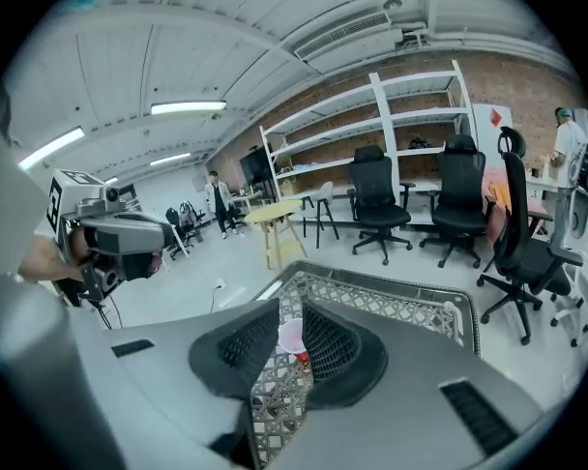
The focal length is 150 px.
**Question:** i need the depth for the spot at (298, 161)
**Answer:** 280.5 centimeters

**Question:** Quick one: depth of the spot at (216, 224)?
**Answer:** 488.4 centimeters

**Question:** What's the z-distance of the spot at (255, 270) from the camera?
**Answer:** 182.7 centimeters

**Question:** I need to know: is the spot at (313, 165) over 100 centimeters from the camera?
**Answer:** yep

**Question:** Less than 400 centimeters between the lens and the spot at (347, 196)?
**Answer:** yep

